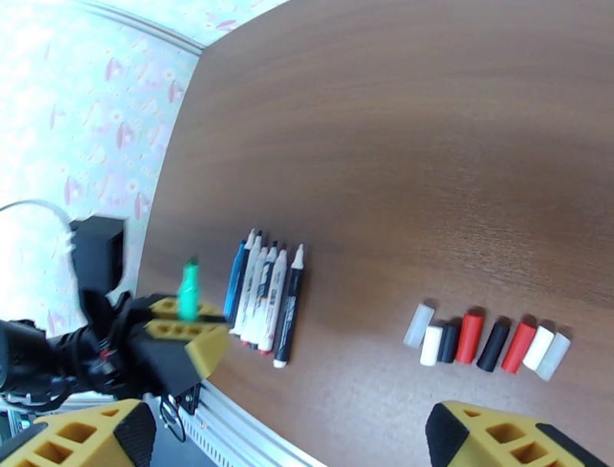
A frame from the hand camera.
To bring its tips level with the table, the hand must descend 20.0 cm.
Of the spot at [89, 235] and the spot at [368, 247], the spot at [368, 247] is lower.
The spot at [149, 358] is 18.3 cm above the table.
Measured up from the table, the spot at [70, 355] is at 23.5 cm.
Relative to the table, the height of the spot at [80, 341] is 22.6 cm.
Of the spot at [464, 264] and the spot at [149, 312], the spot at [149, 312] is higher.
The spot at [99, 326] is 21.3 cm above the table.
